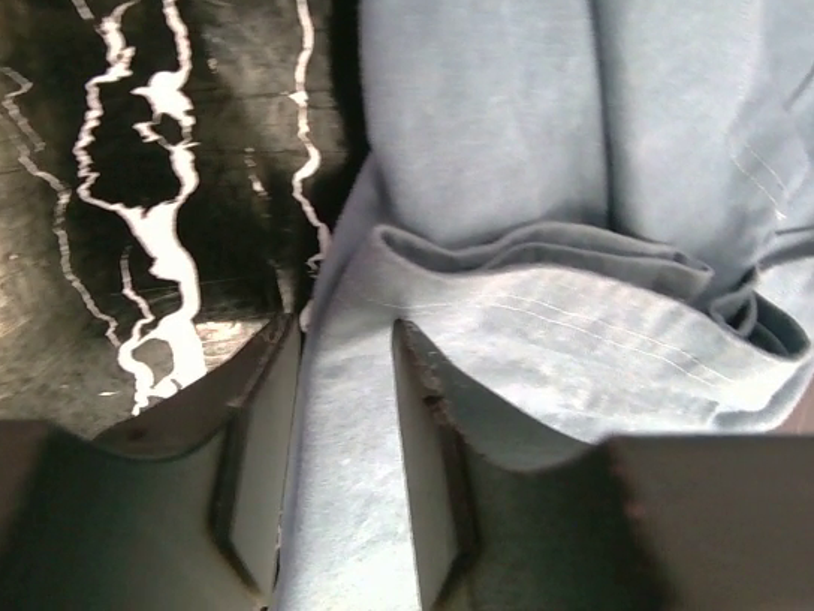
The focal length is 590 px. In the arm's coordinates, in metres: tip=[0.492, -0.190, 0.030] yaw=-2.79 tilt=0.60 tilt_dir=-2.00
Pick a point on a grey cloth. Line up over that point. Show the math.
Grey cloth: at (591, 195)
Going straight down, the gripper lands at: (344, 332)
Gap right in the image ~ 0.074 m
Gap up in the image ~ 0.027 m
Image right, in the arm's axes = (cos(yaw), sin(yaw)) = (cos(-2.79), sin(-2.79)) = (-0.939, -0.344)
Image up, in the arm's axes = (-sin(yaw), cos(yaw)) = (0.344, -0.939)
Move = gap right * image right + gap up * image up = 0.074 * (-0.939, -0.344) + 0.027 * (0.344, -0.939) = (-0.060, -0.051) m
Target = tip + move = (0.492, -0.190) + (-0.060, -0.051) = (0.432, -0.241) m
Length of the move = sqrt((-0.060)**2 + (-0.051)**2) = 0.079 m
Lined up before the move (within 0.02 m)? 0.079 >= 0.02, so no
